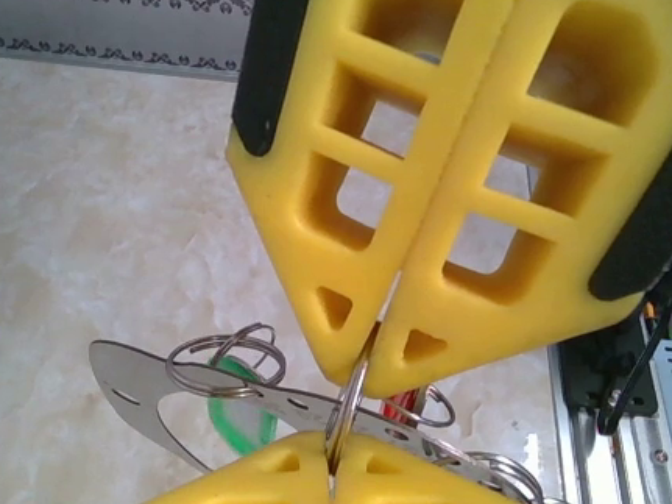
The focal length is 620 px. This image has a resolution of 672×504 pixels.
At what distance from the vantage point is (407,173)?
0.230 ft

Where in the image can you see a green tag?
(237, 414)

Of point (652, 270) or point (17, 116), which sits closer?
point (652, 270)

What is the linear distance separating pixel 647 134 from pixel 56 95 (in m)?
0.707

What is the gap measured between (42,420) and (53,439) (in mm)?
18

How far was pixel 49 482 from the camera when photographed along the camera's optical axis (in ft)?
1.418

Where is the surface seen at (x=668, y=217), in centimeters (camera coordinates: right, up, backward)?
(3.5, 0.4, -6.4)

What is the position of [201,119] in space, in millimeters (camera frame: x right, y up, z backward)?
(-144, 142, -653)

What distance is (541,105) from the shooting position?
6.3 cm

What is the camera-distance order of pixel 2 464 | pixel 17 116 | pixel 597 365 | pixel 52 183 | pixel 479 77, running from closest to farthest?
pixel 479 77, pixel 2 464, pixel 597 365, pixel 52 183, pixel 17 116

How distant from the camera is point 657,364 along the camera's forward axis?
512 mm

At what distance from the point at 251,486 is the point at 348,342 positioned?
0.022 metres

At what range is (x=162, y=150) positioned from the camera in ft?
2.047

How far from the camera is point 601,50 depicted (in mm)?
66

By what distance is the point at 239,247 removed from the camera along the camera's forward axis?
22.05 inches

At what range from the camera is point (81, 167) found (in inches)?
23.81

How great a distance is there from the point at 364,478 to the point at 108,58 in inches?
31.67

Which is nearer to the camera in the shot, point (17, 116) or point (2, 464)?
point (2, 464)
